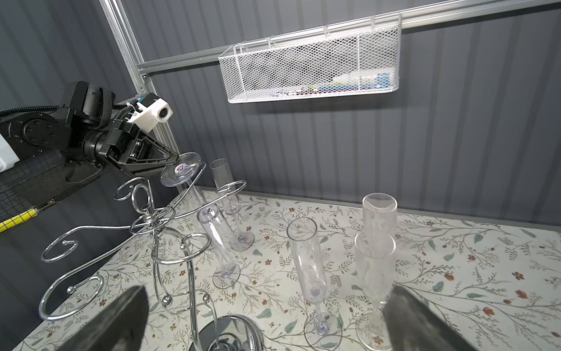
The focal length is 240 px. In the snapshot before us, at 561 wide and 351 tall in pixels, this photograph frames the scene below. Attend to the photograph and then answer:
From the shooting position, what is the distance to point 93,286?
67.2 centimetres

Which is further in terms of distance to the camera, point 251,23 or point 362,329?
point 251,23

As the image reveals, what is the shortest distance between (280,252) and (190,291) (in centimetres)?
31.1

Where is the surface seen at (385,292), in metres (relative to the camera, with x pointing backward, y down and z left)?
(-0.393, 0.166, -0.159)

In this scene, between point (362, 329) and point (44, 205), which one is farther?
point (44, 205)

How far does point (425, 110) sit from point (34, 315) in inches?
43.57

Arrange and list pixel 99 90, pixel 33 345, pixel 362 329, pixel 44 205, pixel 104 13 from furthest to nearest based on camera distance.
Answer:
pixel 104 13 > pixel 33 345 > pixel 44 205 > pixel 362 329 > pixel 99 90

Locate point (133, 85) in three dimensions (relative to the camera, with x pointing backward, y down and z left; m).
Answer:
(-0.828, -0.302, 0.531)

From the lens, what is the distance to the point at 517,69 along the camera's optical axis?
48.3 cm

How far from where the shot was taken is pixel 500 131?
1.798ft

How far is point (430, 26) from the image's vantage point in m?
0.492

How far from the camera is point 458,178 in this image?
25.00 inches

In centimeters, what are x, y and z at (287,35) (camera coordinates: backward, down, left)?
(-58.4, -32.5, -1.3)

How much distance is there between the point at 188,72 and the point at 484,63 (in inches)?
30.10

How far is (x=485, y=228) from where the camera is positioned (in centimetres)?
61.3

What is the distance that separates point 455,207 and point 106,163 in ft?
2.656

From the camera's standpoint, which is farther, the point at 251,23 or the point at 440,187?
the point at 440,187

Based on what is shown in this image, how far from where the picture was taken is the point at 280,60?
0.516 metres

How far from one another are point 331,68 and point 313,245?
1.067 ft

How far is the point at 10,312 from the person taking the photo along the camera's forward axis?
584 mm

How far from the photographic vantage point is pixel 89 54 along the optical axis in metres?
0.692

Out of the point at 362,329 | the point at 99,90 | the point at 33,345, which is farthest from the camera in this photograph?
the point at 33,345

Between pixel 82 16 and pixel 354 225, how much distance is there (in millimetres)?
974
